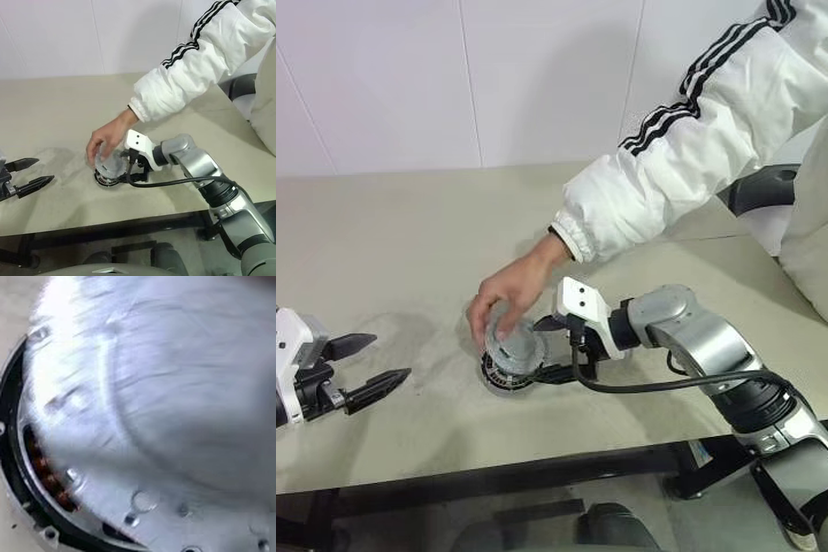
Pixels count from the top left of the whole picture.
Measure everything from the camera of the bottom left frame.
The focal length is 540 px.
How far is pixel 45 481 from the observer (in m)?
0.14

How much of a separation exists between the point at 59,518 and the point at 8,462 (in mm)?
21

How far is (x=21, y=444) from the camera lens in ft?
0.46

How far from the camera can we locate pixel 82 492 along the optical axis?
0.406ft

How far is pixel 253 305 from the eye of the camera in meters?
0.11

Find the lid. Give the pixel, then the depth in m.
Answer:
(217, 417), 0.115 m

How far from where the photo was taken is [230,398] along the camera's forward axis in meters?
0.11

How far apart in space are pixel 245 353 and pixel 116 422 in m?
0.03

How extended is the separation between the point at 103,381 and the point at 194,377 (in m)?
0.02

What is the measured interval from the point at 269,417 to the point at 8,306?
0.414ft

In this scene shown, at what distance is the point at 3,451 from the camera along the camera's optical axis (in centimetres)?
14.3

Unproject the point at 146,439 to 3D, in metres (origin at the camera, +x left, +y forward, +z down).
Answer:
(-0.002, 0.115, 0.005)

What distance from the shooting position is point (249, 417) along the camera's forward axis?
11.5 centimetres

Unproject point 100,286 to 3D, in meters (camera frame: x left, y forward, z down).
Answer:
(0.009, 0.120, -0.029)

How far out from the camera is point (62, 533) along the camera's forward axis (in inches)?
5.33
